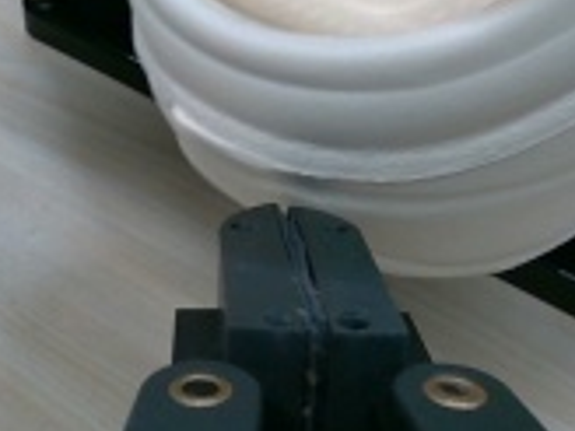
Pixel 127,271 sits 22.4 cm from the camera.
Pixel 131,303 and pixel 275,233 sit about 12.9 cm from each other.
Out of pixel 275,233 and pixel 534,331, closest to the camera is pixel 275,233.
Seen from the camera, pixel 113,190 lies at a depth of 24.4 cm.
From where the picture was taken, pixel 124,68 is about 27.3 cm away.
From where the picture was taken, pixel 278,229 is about 9.9 cm away.
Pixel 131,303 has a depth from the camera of 21.7 cm.
